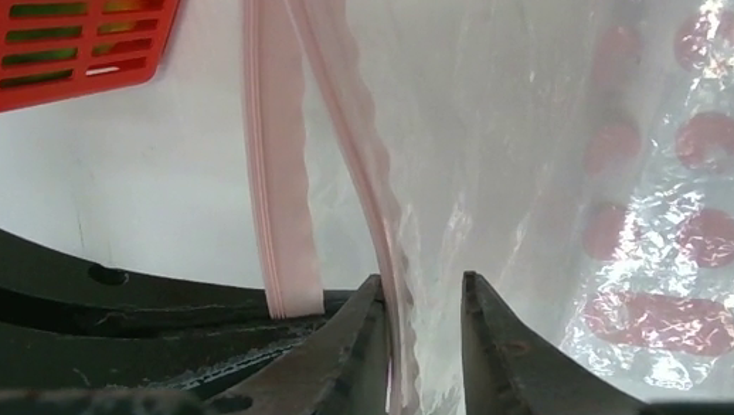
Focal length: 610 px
Q: How far does point (102,225) lie from the point of view of this shot? Tell me briefly.
A: Point (102,225) lies at roughly 532 millimetres from the camera.
Q: Which is farther away in this picture, point (227,349) or point (155,50)? Tell me briefly.
A: For point (227,349) versus point (155,50), the deeper object is point (155,50).
Q: In three-dimensional space, how far apart are point (652,43) and point (662,293)? Tell me briefly.
A: The estimated distance from point (662,293) to point (652,43) is 106 millimetres.
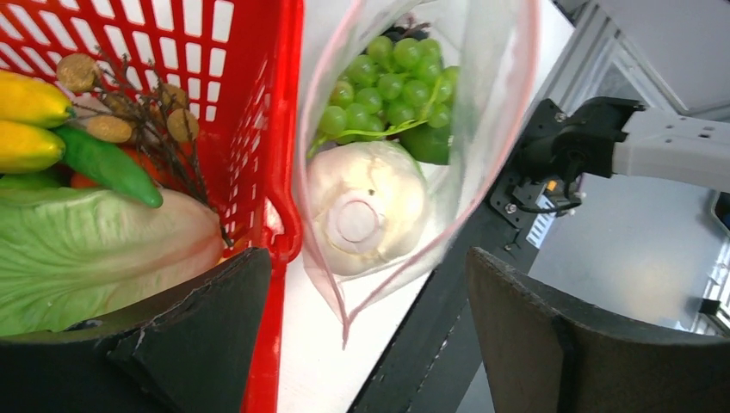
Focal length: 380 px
Q: How far does point (77,331) lie from the point of view of this shot? Tell me briefly.
A: Point (77,331) lies at roughly 67 millimetres from the camera.
Q: Which is farther away in this picture, point (440,295) or point (98,142)? Tell me briefly.
A: For point (440,295) versus point (98,142), the deeper object is point (440,295).
Q: In three-dimensional space, how far apart are point (645,50) and point (98,142)? Tell me briefly.
A: The estimated distance from point (98,142) to point (645,50) is 806 millimetres.
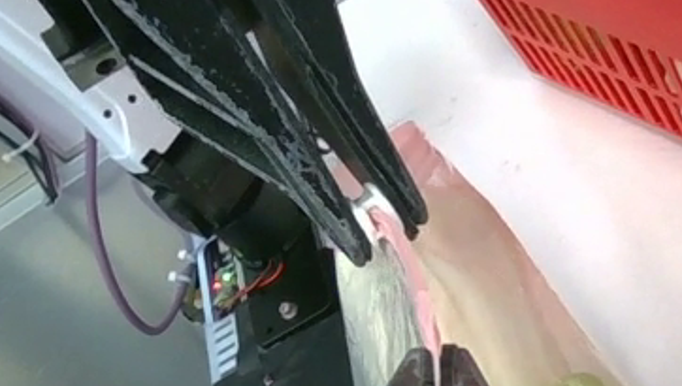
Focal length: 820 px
Q: How far does point (291,328) lie from the point of view of this shot? Tell me briefly.
A: Point (291,328) lies at roughly 615 millimetres from the camera.
Q: Which is farther away in this picture, point (345,162) or point (568,6)? Tell me briefly.
A: For point (345,162) versus point (568,6), the deeper object is point (568,6).
Q: In three-dimensional space, how far apart are point (358,6) and point (291,328)? Tell me briefly.
A: The estimated distance from point (291,328) to point (358,6) is 362 millimetres.
